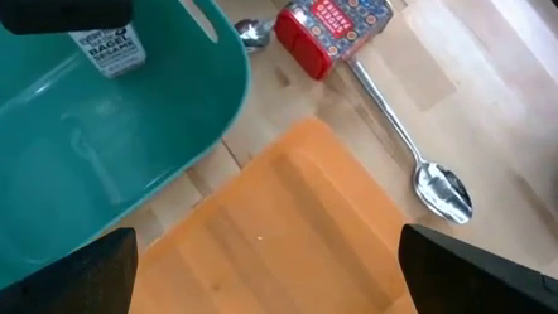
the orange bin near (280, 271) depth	37 centimetres
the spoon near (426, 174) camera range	39 centimetres
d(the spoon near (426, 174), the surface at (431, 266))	31 centimetres
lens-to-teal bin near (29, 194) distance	35 centimetres
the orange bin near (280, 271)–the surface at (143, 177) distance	15 centimetres
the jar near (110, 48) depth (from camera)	32 centimetres
